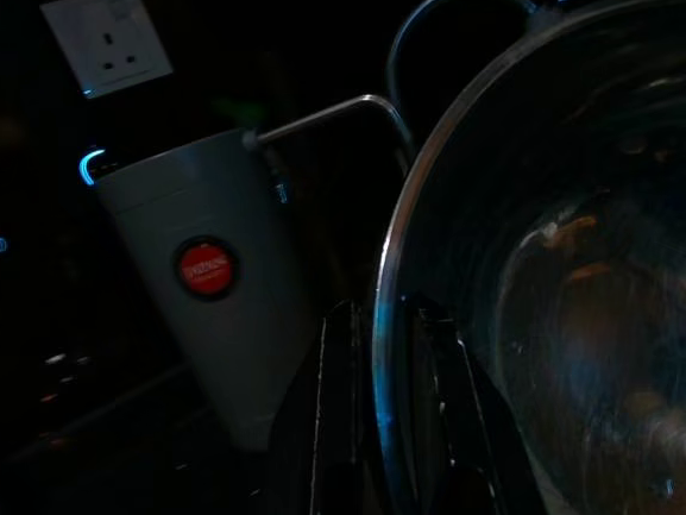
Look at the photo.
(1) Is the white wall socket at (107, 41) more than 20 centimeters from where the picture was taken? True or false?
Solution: true
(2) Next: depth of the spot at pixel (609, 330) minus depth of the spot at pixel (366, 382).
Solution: 4.8 centimeters
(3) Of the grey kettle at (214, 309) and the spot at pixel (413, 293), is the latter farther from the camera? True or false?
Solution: false
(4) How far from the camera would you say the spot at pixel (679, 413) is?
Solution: 12.5 centimeters
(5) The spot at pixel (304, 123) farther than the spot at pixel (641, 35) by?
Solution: 24.6 centimeters
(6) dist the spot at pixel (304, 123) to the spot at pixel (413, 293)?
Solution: 28.7 centimeters
